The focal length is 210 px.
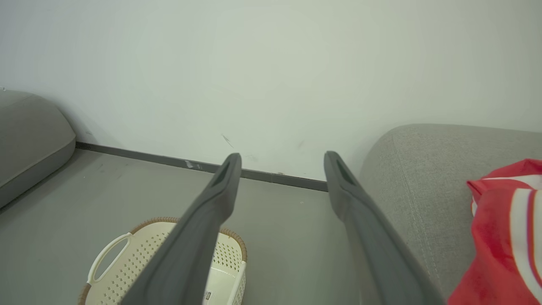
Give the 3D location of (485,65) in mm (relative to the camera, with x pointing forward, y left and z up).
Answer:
(366, -393, 163)

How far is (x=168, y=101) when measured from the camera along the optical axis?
0.67m

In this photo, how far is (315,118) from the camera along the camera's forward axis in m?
0.55

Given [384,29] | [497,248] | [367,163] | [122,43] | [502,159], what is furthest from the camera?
[122,43]

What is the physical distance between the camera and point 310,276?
0.50 m

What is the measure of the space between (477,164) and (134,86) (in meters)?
0.86

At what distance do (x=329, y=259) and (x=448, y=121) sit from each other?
1.392 feet

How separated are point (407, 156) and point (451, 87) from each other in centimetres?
20.4

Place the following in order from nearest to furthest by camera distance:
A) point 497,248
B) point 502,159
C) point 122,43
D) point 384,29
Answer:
point 497,248
point 502,159
point 384,29
point 122,43

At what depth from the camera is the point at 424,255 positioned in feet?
0.74

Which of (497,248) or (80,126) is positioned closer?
(497,248)

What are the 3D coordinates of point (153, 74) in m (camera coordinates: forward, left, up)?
(0.618, 0.354, 0.237)

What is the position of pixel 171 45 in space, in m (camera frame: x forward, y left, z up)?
(0.543, 0.265, 0.285)

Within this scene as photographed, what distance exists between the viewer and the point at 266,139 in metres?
0.64

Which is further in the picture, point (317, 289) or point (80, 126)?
point (80, 126)

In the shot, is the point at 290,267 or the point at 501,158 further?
the point at 290,267

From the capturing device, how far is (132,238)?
45.7 cm

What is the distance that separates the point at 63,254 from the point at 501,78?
1.14 meters

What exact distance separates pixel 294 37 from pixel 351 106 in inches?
8.03

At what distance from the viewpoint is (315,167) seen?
25.57 inches

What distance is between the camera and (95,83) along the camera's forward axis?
71.4 centimetres

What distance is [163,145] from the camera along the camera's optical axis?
0.81 meters

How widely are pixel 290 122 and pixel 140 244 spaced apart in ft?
1.55
